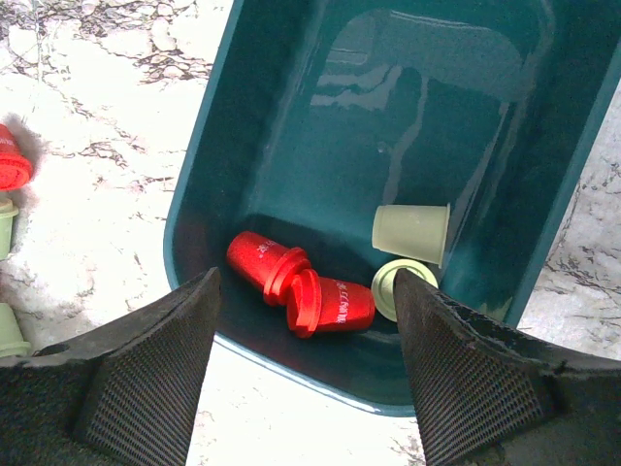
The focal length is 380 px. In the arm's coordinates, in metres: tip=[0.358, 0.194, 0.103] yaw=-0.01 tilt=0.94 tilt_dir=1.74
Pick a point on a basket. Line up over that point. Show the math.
Basket: pixel (209, 146)
Spot straight below the gripper: (336, 270)
Offset right in the picture ≈ -0.055 m
Offset up in the picture ≈ 0.063 m
Picture right, in the arm's axes = (cos(yaw), sin(yaw)) = (cos(-0.01), sin(-0.01)) = (1.000, -0.010)
Picture up, in the arm's axes = (-sin(yaw), cos(yaw)) = (0.010, 1.000)
Move = offset right × picture right + offset up × picture up = -0.055 × (1.000, -0.010) + 0.063 × (0.010, 1.000) = (-0.054, 0.064) m
Goal = tip + move = (0.358, 0.194) + (-0.054, 0.064) = (0.304, 0.258) m
Length of the move = √((-0.054)² + 0.064²) = 0.084 m
Lined up to begin with (within 0.02 m)? 0.084 ≥ 0.02, so no
